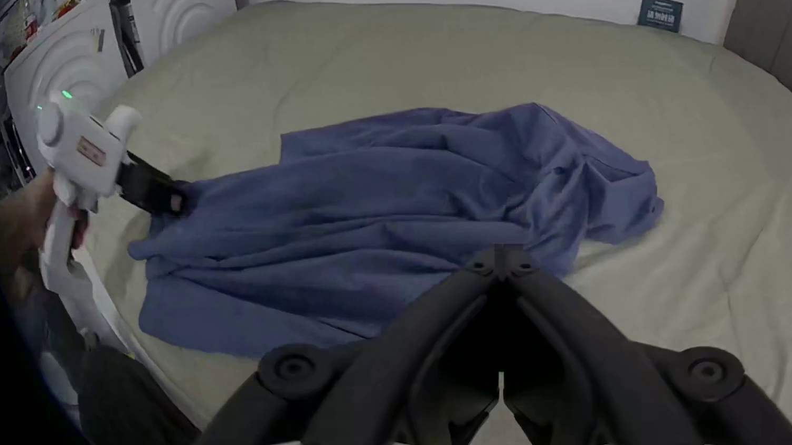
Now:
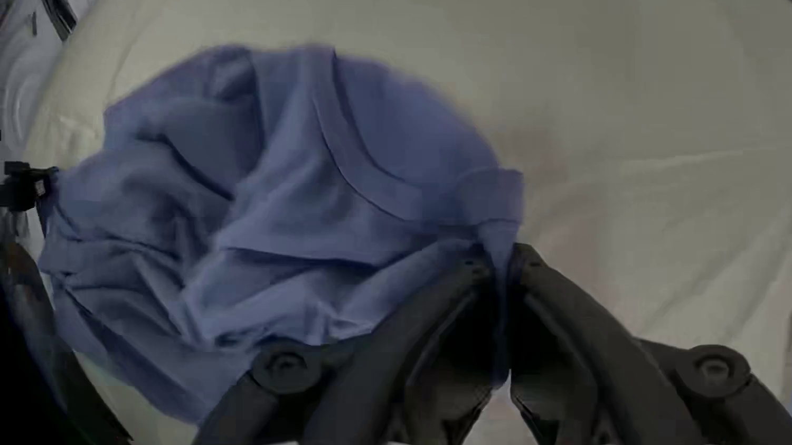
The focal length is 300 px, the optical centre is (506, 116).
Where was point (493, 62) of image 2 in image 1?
[593, 128]
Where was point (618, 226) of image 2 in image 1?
[678, 196]
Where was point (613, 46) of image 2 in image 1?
[651, 118]
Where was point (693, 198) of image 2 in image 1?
[712, 184]
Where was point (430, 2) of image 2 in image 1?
[544, 98]
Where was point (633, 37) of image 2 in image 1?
[660, 113]
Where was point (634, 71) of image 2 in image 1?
[665, 129]
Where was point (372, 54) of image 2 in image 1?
hidden
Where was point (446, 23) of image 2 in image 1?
[559, 109]
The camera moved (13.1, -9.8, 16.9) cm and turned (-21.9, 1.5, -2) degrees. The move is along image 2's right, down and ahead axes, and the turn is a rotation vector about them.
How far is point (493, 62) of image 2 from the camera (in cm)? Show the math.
Same point in image 1: (593, 128)
Lens distortion: small
Without the rotation = (593, 128) rotated by (21.9, -1.5, 2) degrees = (591, 13)
Parallax in x = 591 − 493 = 98 px
Pixels from centre = 591 − 506 = 85 px
Depth = (focal length × move right − pixels from centre × move ahead) / parallax = (300 × 13.1 − 85 × 16.9) / 98 = (3930 − 1436.5) / 98 = 2493.5 / 98 = 25.4 cm
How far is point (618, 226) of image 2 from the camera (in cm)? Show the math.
Same point in image 1: (678, 196)
Lens distortion: too large to triangulate
Estimated depth ≈ 18.4 cm
